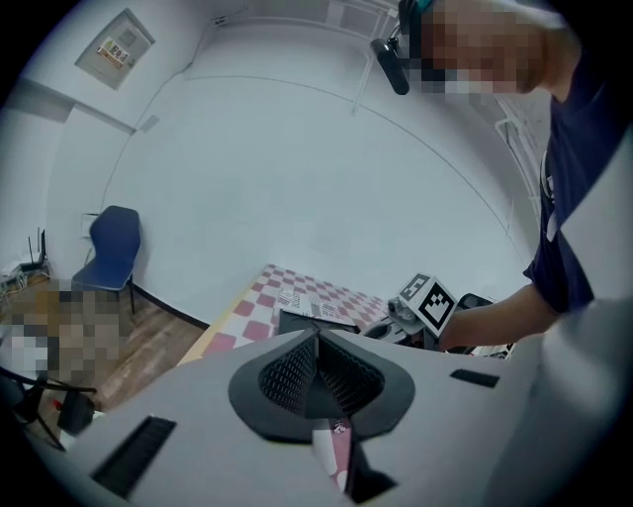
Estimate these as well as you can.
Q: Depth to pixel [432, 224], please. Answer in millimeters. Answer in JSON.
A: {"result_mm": 1051}
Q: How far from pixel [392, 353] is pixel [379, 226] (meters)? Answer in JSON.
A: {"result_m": 1.068}
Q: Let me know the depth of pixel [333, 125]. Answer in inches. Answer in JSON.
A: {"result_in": 33.8}
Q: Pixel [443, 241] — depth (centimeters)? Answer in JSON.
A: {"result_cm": 108.9}
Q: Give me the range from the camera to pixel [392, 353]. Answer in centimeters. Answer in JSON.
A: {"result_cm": 6.3}
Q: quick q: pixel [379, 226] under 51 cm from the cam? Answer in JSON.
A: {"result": false}
